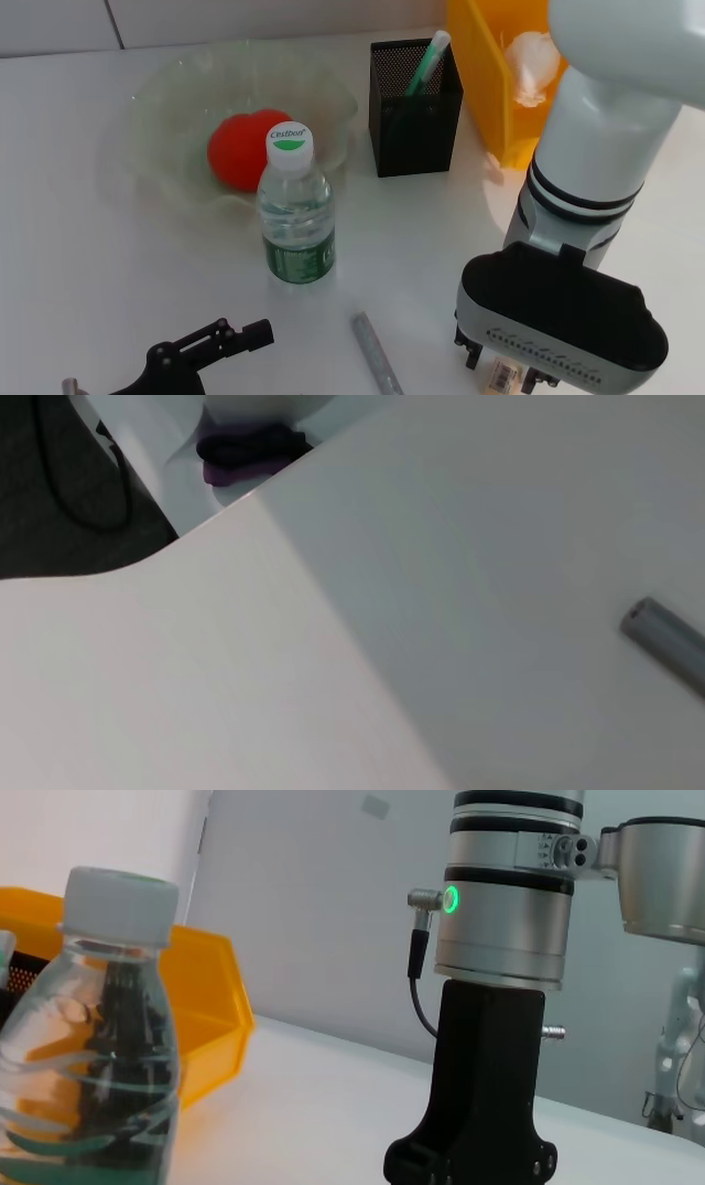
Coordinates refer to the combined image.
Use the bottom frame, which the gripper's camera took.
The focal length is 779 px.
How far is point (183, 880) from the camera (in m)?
0.93
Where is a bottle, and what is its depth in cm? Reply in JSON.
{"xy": [86, 1047], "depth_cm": 21.2}
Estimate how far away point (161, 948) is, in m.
0.23
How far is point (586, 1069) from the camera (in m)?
2.60
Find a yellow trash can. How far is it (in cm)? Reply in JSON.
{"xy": [217, 987], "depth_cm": 57.6}
